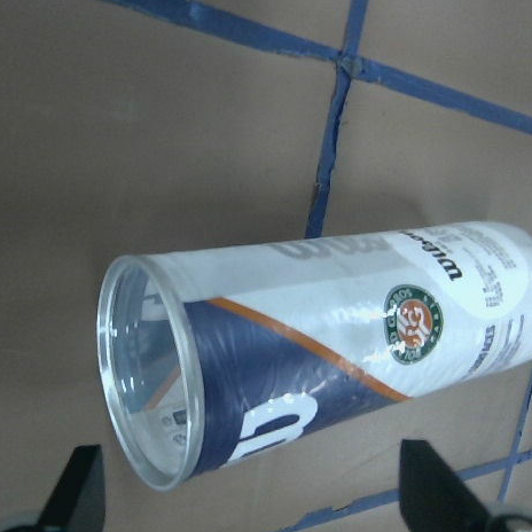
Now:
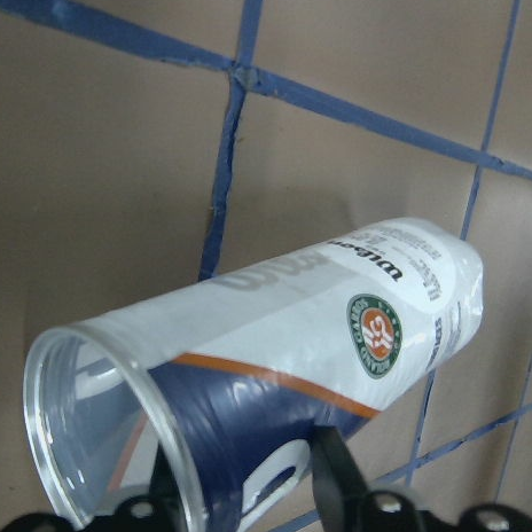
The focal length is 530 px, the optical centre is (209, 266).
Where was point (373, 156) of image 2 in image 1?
[475, 141]
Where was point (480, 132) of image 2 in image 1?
out of view
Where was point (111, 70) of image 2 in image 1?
[235, 62]
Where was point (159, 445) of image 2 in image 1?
moved
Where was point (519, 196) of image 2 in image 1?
out of view
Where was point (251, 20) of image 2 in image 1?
[358, 14]
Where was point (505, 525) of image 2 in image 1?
on the gripper
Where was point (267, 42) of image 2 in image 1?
[372, 34]
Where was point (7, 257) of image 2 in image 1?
[146, 217]
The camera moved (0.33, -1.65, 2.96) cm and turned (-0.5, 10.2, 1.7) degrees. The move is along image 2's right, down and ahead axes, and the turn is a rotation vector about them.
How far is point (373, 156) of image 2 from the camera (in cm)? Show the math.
In image 1: (475, 141)
Lens distortion: small
Corrected for the turn = (475, 141) rotated by (0.5, -10.2, -1.7) degrees = (362, 139)
Parallax in y = 139 − 156 = -17 px
Pixels from centre = 139 − 266 = -127 px
Depth = (focal length × move down − pixels from centre × move ahead) / parallax = (530 × (-1.65) − (-127) × 2.96) / (-17) = (-874.5 − (-375.92)) / (-17) = -498.58 / (-17) = 29.3 cm
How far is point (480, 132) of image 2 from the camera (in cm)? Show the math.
In image 1: out of view, so can't triangulate
Depth ≈ 36.7 cm
